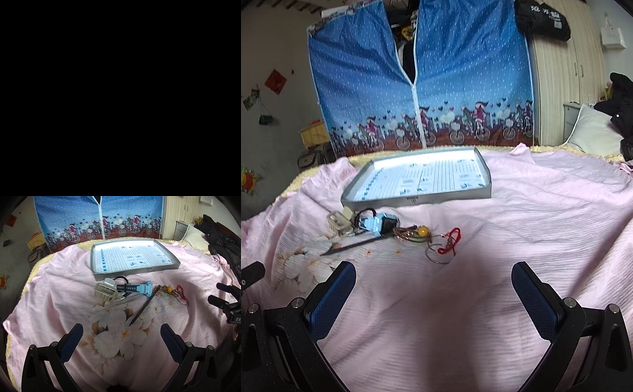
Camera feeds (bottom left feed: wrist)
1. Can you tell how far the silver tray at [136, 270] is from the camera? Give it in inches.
around 11.3 inches
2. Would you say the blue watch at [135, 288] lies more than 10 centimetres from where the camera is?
yes
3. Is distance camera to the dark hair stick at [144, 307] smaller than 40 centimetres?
yes
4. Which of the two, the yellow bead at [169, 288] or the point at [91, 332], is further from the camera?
the yellow bead at [169, 288]
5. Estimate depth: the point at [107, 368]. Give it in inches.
around 4.8 inches
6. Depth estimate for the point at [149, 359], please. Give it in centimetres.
around 14.2 centimetres
